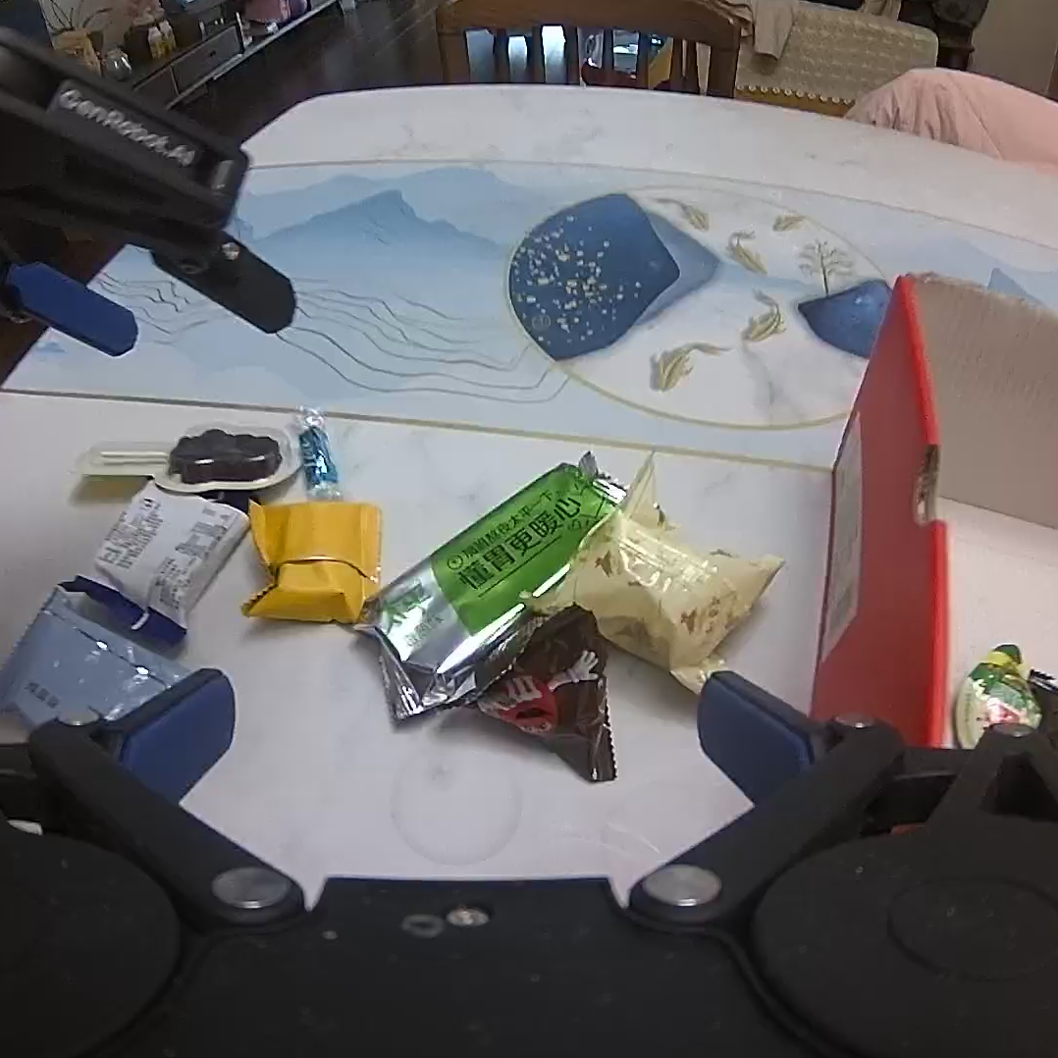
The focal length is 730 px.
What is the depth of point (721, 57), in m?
0.856
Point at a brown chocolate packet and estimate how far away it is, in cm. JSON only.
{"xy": [564, 703], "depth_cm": 22.7}
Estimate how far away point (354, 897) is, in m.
0.055
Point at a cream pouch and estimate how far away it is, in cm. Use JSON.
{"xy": [672, 595], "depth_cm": 22.7}
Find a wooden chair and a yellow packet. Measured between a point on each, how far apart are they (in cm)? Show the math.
Wooden chair: at (580, 19), depth ~ 89.1 cm
Yellow packet: at (314, 572), depth ~ 27.4 cm
Offset across the image ~ 77.1 cm
Depth offset = 89.1 - 27.4 = 61.7 cm
Straight-line distance = sqrt(offset across the image**2 + depth offset**2) = sqrt(77.1**2 + 61.7**2) = 98.7 cm
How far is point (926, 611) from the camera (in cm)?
14.9
